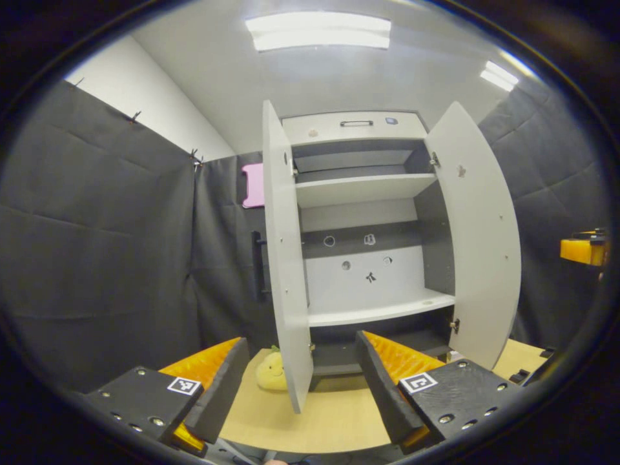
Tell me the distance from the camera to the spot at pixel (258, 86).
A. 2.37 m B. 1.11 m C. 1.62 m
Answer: C
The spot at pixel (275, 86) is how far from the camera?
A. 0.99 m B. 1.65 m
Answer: B
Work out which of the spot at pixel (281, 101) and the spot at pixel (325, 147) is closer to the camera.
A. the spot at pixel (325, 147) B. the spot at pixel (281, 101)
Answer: A
